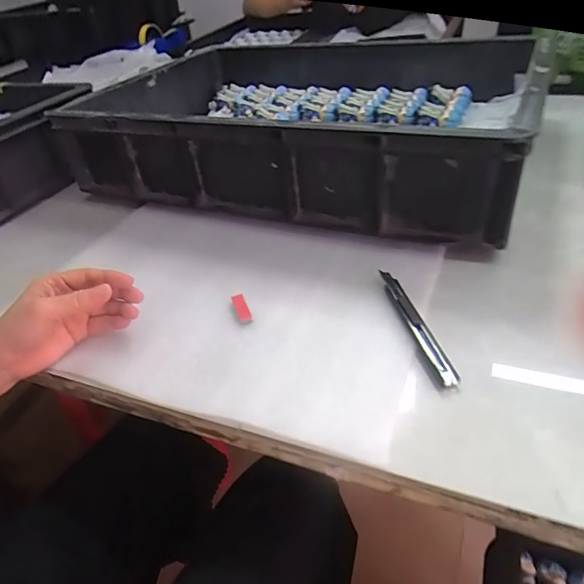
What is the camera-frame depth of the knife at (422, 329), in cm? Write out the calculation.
Edge pixels: (384, 271), (454, 387)
True size across the view ≈ 11.5 cm
Size in the image = √((454 - 384)² + (387 - 271)²) = 135 px
Focal length ≈ 440 px
Depth = focal length × true size / size in the image = 440 × 11.5 / 135 = 37.5 cm
